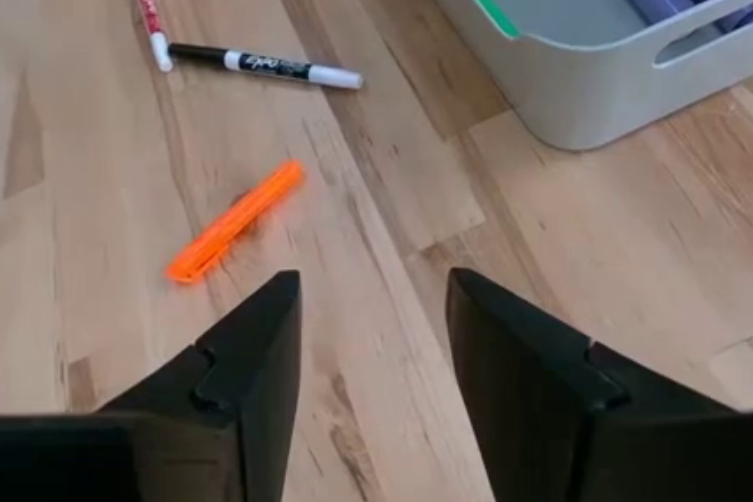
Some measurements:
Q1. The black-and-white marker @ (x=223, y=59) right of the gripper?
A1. no

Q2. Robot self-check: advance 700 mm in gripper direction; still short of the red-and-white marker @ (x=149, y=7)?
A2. no

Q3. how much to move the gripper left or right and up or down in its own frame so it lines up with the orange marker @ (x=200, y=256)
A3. left: 74 mm, down: 75 mm

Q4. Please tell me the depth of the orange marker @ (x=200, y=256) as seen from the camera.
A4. 288 mm

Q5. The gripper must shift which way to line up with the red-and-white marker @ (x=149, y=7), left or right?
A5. left

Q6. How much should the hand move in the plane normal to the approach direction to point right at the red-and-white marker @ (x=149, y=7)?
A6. left: 134 mm, up: 38 mm

